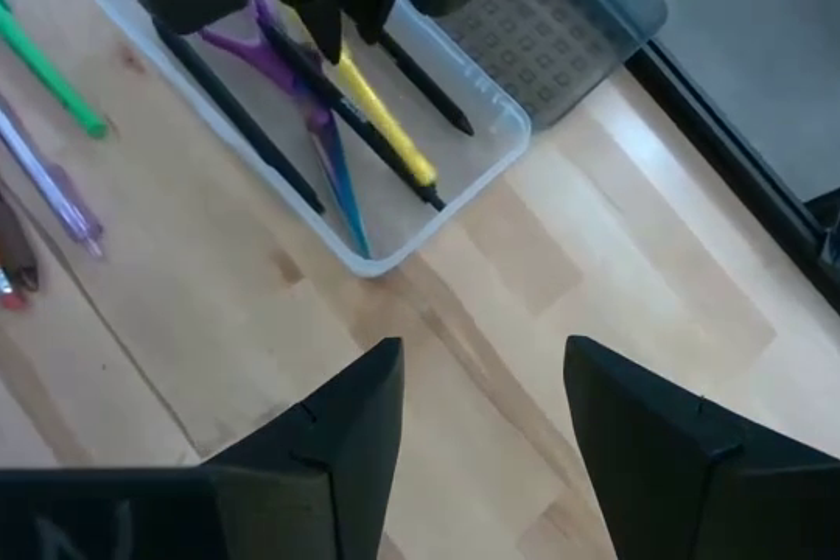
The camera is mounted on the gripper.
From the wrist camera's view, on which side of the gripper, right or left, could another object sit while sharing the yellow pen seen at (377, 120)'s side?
Left
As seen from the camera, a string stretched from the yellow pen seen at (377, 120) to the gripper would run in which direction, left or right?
Right
